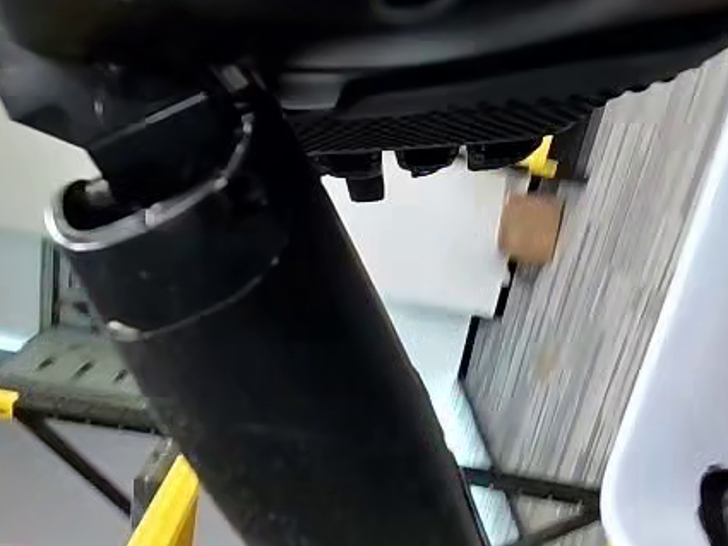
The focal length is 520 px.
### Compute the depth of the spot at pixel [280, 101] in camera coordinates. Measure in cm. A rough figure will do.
7 centimetres

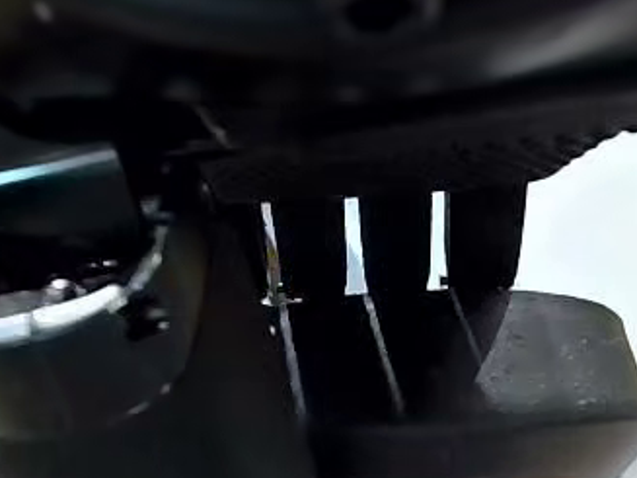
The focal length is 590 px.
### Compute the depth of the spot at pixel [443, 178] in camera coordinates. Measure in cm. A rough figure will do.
9 centimetres

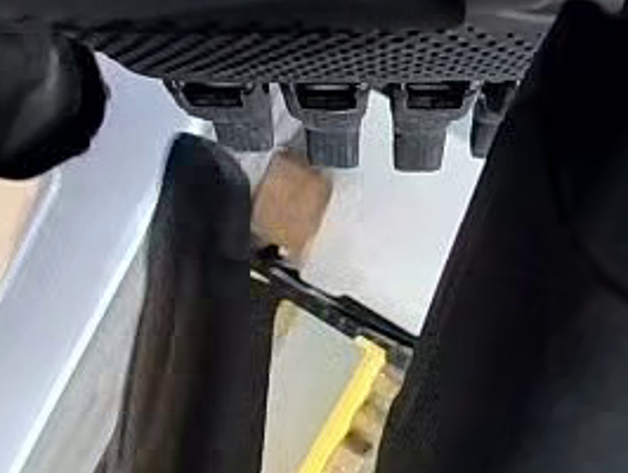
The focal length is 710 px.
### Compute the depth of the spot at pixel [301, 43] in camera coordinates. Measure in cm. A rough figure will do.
9 centimetres

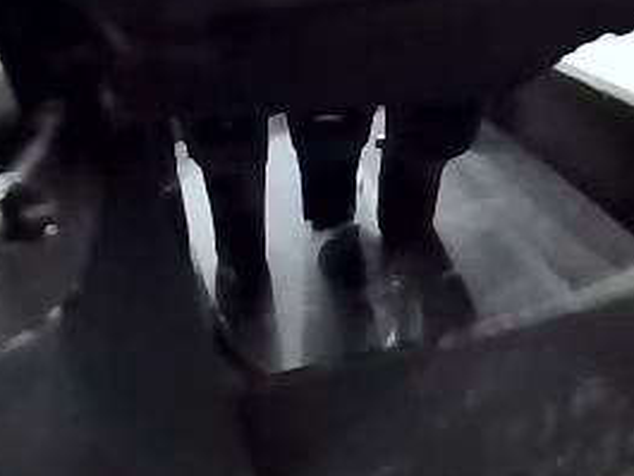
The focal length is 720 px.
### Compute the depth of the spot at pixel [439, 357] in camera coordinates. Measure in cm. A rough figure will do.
7 centimetres

